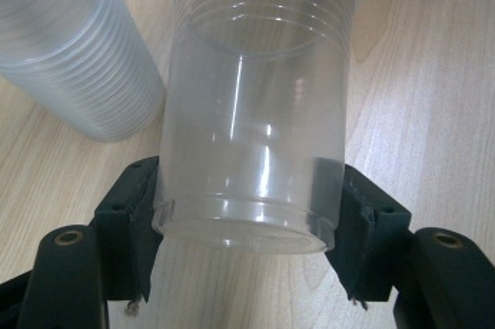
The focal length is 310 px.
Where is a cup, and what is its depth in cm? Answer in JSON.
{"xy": [252, 166], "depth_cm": 7.4}
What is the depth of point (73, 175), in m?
0.210
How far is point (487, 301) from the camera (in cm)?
5.2
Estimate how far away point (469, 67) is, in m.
0.192
